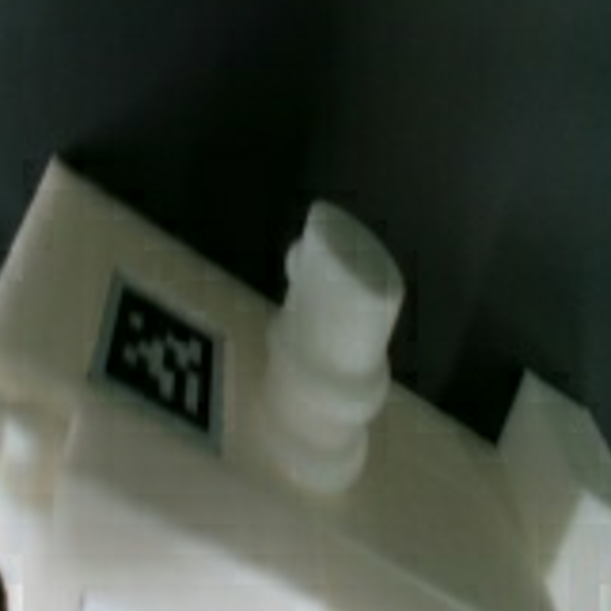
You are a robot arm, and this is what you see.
### At which pixel can you see the short round peg, and how far away, in cm? It may not be in the frame, in which case answer "N/A".
x=335, y=343, 11cm

### Depth reading at the point at x=574, y=240? (Unit: cm)
15cm

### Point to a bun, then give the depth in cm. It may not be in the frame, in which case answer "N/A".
N/A

